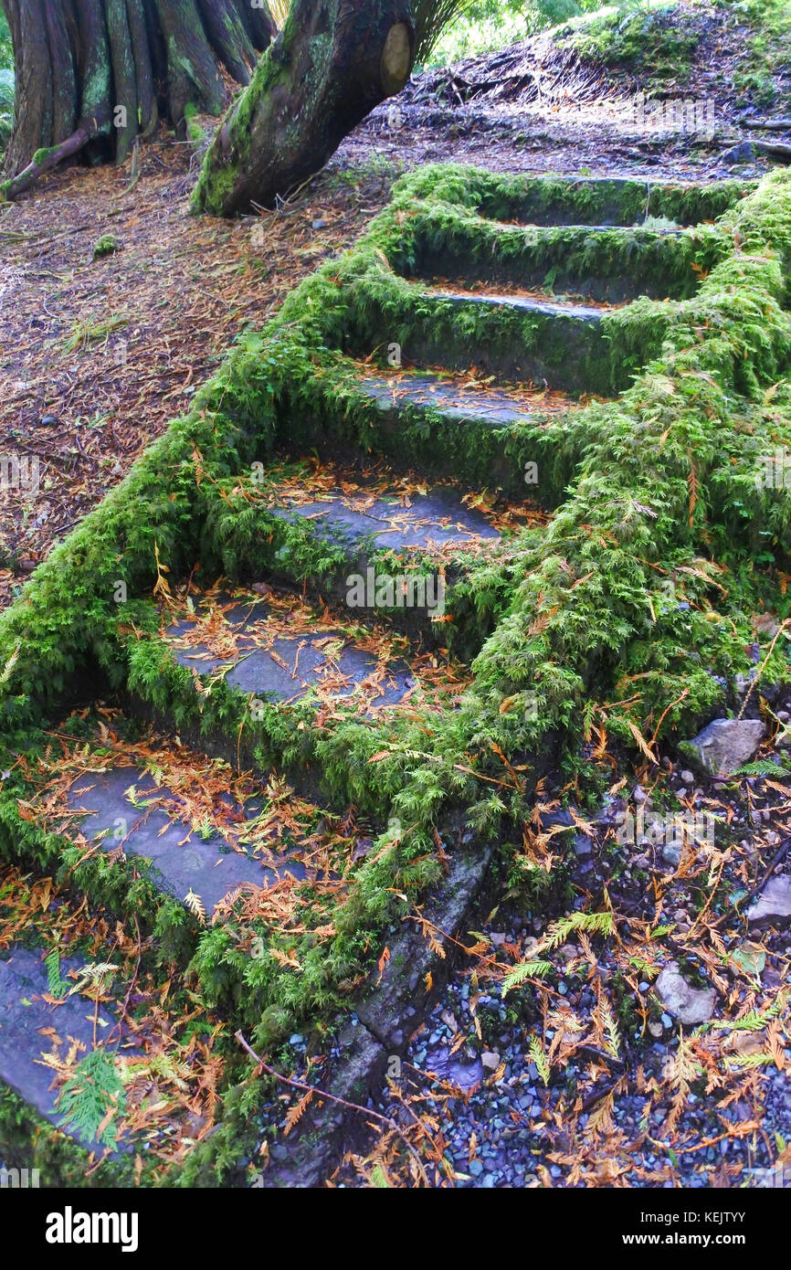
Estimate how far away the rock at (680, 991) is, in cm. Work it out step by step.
Opposite edges: (656, 979), (712, 1016)
Physical span: about 20.5 cm
Span in the image = sqrt((712 - 656)^2 + (1016 - 979)^2) = 67 px
Focal length: about 830 px
Depth = focal length * physical span / span in the image = 830 * 20.5 / 67 = 254.0 cm
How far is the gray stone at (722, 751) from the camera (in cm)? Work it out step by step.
Opposite edges: (689, 741), (761, 741)
Physical span: about 25.8 cm
Span in the image = 761 - 689 = 72 px
Depth = focal length * physical span / span in the image = 830 * 25.8 / 72 = 297.4 cm
